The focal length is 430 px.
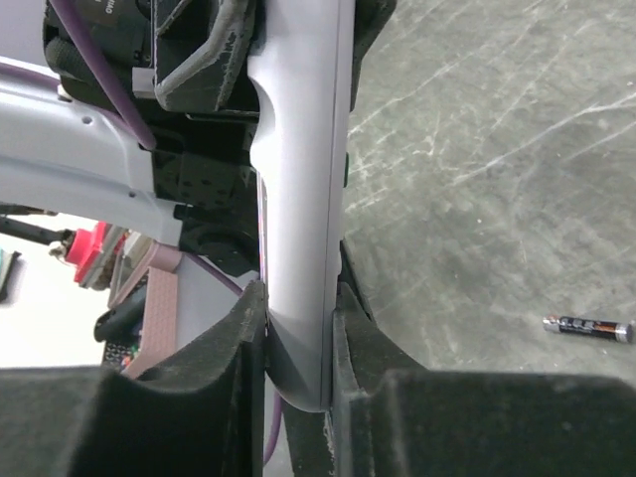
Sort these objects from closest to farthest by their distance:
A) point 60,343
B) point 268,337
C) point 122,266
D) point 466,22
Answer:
1. point 268,337
2. point 466,22
3. point 122,266
4. point 60,343

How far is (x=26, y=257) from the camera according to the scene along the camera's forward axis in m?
2.68

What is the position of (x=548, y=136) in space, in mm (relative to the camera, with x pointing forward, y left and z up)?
(301, -162, 72)

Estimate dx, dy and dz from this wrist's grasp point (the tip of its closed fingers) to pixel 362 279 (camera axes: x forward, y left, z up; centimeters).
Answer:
(24.5, -4.5, -2.0)

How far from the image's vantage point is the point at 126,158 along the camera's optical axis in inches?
11.35

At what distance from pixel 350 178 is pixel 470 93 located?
150 millimetres

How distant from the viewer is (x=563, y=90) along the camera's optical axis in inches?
11.96

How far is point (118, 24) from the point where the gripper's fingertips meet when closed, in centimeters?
17.0

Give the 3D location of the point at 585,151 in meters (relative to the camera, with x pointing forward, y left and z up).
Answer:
(0.276, -0.173, 0.056)

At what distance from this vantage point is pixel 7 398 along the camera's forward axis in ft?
0.11

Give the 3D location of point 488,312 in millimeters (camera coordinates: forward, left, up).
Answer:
(287, -114, -49)

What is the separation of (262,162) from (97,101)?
19.5 centimetres

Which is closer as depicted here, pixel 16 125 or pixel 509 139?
pixel 16 125

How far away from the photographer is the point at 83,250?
4.229 ft

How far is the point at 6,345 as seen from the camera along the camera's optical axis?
7.852 ft

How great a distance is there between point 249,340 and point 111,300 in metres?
0.84

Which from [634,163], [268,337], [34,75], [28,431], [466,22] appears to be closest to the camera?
[28,431]

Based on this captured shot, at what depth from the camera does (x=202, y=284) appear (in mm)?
654

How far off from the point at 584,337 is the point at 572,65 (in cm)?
19.6

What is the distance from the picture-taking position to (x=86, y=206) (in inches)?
13.61

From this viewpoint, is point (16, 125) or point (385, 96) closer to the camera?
point (16, 125)

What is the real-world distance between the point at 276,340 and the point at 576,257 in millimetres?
216

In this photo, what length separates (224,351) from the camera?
0.283 ft

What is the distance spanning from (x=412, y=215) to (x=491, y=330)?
0.417 feet

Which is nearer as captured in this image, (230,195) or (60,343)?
(230,195)

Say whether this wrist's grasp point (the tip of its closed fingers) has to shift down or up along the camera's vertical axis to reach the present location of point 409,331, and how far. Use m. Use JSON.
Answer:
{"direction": "down", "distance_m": 0.053}

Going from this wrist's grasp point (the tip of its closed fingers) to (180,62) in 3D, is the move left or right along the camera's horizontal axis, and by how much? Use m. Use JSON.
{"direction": "left", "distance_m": 0.039}
